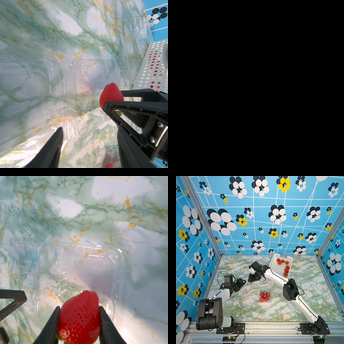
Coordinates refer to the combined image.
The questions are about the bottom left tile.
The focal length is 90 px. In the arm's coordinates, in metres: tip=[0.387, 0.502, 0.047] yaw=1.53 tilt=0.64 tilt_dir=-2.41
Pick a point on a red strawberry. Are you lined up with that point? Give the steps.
Red strawberry: pixel (79, 318)
Where the gripper would land if lowered vertically: (76, 311)
Error right in the image ≈ 0.011 m
Error up in the image ≈ 0.006 m (measured in the arm's xy plane; from this camera angle, the point appears below the landing spot)
Image right, in the arm's axes = (cos(yaw), sin(yaw)) = (cos(1.53), sin(1.53)) = (0.041, 0.999)
Image up, in the arm's axes = (-sin(yaw), cos(yaw)) = (-0.999, 0.041)
Move = error right · image right + error up · image up = 0.011 · (0.041, 0.999) + 0.006 · (-0.999, 0.041) = (-0.006, 0.011) m
Target = tip + move = (0.387, 0.502) + (-0.006, 0.011) = (0.381, 0.513) m
Distance to move = √((-0.006)² + 0.011²) = 0.013 m
Lined up (within 0.02 m)? 0.013 < 0.02, so yes
